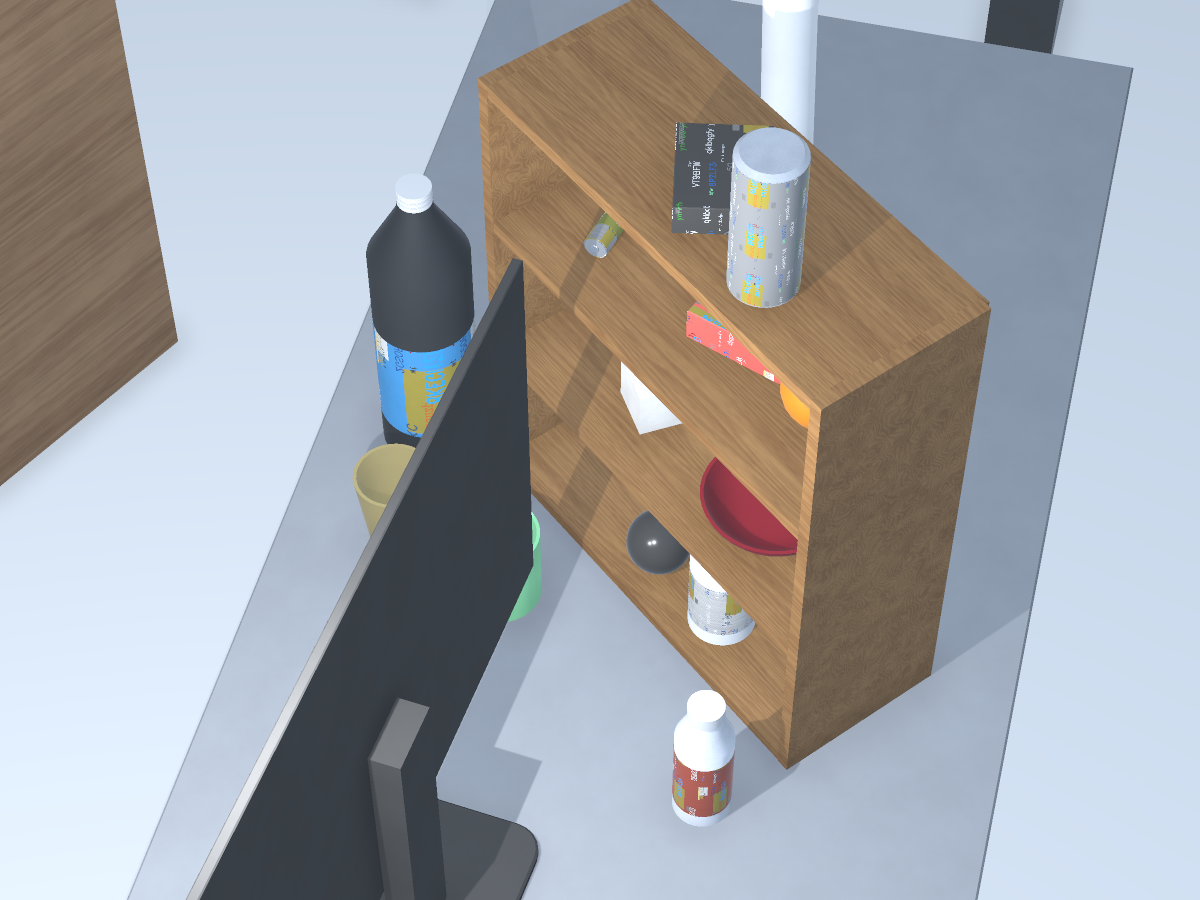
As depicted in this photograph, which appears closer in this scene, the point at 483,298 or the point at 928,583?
the point at 928,583

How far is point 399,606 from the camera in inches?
74.96

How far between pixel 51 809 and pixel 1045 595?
1229mm

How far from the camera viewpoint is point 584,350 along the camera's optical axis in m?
2.32

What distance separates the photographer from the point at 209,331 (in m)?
3.66

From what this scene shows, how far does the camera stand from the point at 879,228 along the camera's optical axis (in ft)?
6.54

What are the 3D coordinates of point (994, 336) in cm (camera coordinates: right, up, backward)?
(36.7, 10.5, -254.2)

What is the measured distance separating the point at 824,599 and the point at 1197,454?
1562mm

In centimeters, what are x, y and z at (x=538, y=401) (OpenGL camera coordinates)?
(-5.4, 4.3, -241.6)

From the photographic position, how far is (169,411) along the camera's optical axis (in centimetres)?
356.9

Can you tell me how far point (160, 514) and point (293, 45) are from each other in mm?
872

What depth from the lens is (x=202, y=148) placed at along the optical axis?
3.87m

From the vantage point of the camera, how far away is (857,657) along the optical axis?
2.19m

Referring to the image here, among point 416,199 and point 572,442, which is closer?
point 416,199

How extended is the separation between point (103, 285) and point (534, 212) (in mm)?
1357

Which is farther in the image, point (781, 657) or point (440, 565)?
point (781, 657)

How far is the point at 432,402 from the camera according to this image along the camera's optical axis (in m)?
2.38
